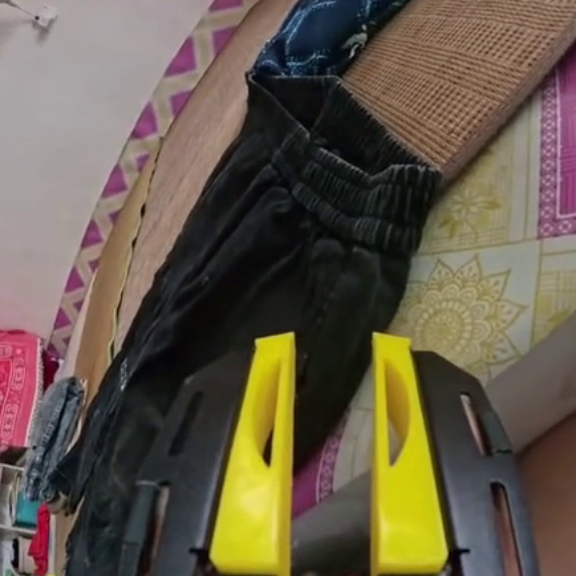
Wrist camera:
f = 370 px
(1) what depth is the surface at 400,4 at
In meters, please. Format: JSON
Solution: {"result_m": 0.566}
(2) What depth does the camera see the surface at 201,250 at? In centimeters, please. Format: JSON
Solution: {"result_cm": 78.9}
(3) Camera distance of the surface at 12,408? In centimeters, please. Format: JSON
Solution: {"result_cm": 342.4}
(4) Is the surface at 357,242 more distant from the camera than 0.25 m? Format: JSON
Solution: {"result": true}
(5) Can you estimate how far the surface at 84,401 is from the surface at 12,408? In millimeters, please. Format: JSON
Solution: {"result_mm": 2996}
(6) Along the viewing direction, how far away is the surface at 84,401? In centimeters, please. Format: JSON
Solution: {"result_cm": 149.4}
